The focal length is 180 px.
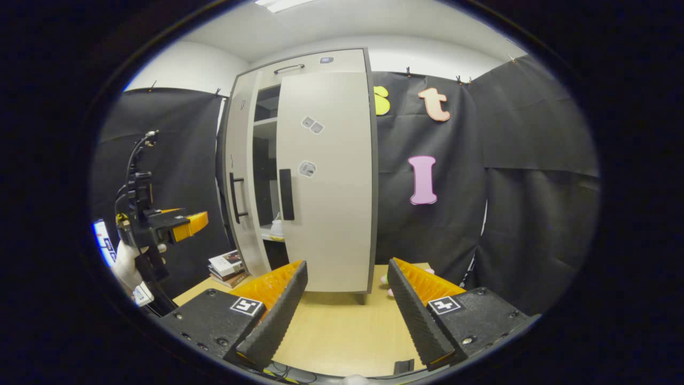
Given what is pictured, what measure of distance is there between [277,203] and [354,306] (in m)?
0.642

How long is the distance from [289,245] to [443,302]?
0.467 m

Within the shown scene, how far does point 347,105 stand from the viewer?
39.2 cm

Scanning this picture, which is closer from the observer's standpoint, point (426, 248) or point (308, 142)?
point (308, 142)

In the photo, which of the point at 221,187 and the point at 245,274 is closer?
the point at 245,274

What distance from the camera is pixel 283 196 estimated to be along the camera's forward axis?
0.409 meters

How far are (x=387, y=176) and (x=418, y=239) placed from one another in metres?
0.492

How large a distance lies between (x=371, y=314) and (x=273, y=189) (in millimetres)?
765

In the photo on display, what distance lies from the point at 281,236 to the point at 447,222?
0.933 metres

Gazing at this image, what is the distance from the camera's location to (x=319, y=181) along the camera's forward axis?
16.90 inches

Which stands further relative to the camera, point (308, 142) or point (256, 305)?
point (308, 142)

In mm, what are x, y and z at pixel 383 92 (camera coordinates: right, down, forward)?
(248, -741, 863)

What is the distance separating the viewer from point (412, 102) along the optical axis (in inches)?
33.38

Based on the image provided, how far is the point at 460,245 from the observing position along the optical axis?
90.8 cm

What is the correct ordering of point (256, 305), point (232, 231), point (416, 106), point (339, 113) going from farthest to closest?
point (416, 106) → point (232, 231) → point (339, 113) → point (256, 305)

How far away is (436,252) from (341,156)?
0.981m

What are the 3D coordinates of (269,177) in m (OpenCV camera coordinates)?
(-0.372, -0.106, 0.795)

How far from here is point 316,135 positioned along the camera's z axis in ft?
1.334

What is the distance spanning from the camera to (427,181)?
907mm

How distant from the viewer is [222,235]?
3.423ft

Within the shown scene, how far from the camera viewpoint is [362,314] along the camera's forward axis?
1.570ft

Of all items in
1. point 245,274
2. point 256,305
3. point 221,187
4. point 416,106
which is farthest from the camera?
point 221,187

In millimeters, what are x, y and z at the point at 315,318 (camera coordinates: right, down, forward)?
(-101, 495, 453)
